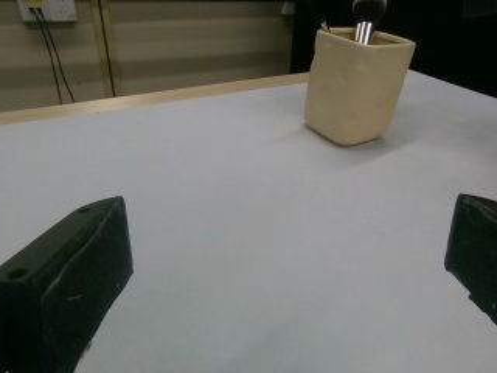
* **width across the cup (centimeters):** 10
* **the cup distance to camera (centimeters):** 33
